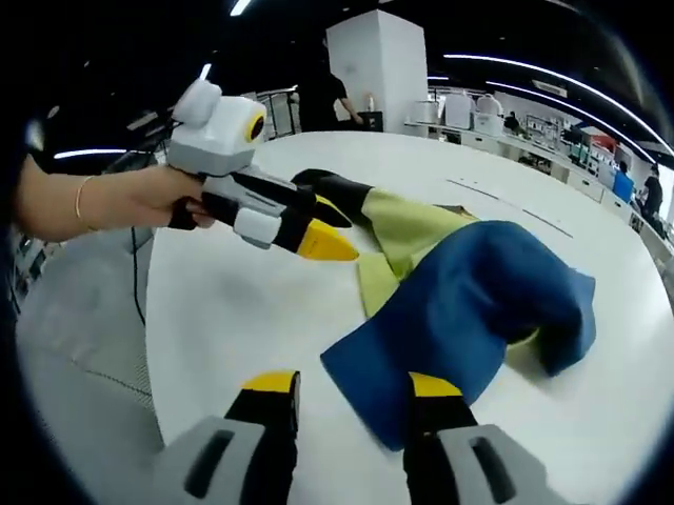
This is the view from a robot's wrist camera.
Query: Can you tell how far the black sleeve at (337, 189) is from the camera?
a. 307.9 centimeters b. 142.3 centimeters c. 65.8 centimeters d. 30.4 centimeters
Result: d
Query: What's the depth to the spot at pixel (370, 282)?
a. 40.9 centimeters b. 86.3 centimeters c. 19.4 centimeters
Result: c
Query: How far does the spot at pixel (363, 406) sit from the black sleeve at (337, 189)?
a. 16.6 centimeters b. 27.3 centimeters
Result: b
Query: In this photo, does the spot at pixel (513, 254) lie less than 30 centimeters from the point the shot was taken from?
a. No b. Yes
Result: b
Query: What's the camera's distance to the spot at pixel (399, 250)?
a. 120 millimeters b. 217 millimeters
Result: b
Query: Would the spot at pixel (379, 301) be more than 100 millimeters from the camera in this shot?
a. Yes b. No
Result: a
